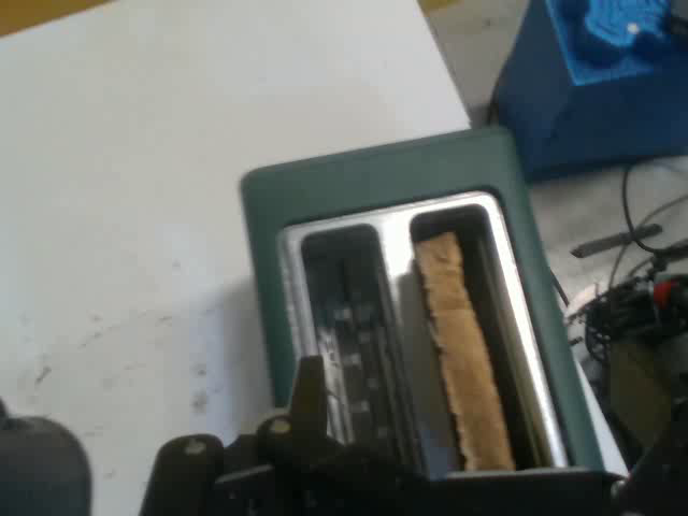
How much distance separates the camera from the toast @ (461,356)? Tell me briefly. It's about 215 millimeters away.
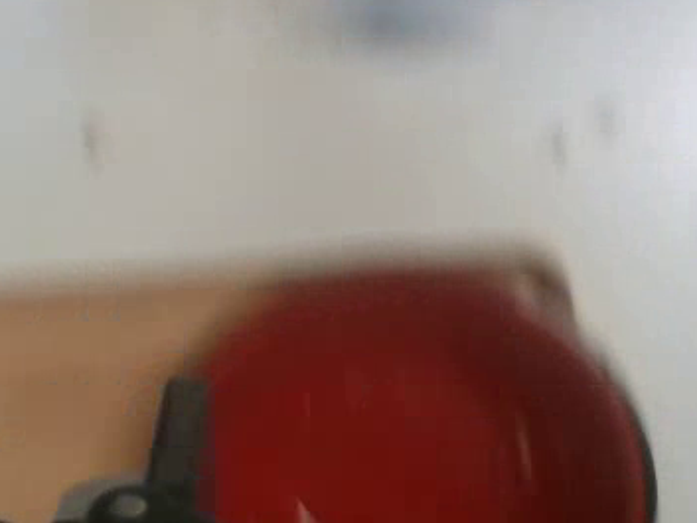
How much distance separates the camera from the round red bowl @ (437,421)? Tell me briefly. It's about 445 millimeters away.
